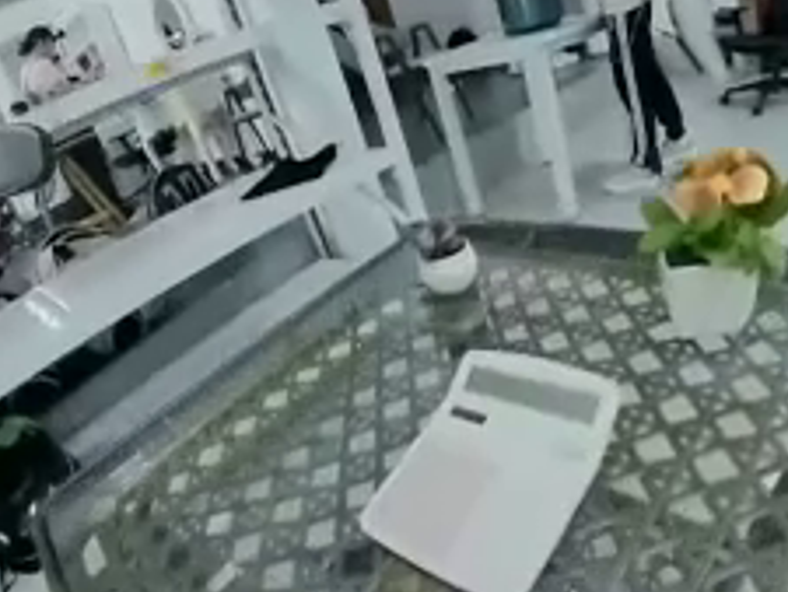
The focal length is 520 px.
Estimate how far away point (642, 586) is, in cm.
26.2
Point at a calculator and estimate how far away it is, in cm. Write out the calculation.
Pixel: (495, 464)
Edge pixels: (432, 577), (558, 362)
Size in the image = √((558 − 432)² + (577 − 362)²) = 249 px
Actual size ≈ 15.5 cm
Distance = focal length × actual size ÷ size in the image = 520 × 15.5 ÷ 249 = 32.4 cm
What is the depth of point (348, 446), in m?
0.423
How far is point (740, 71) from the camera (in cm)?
342.7
